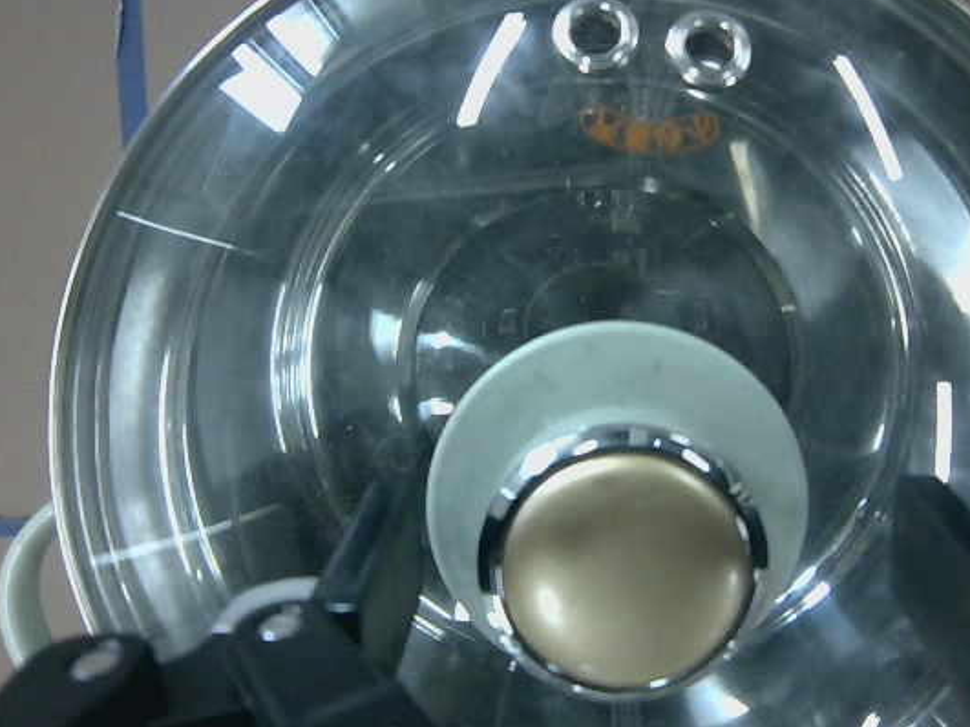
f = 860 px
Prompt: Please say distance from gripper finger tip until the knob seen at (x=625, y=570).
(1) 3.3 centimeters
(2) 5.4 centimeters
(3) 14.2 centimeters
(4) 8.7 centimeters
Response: (1) 3.3 centimeters

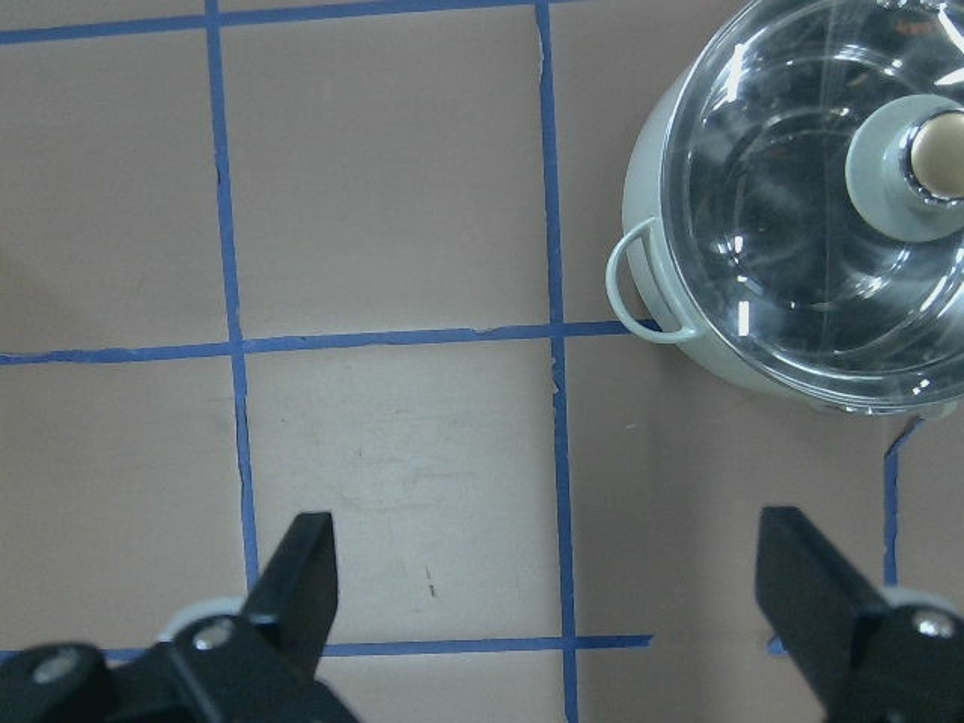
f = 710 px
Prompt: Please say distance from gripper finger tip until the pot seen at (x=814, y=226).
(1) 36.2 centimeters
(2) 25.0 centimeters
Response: (1) 36.2 centimeters

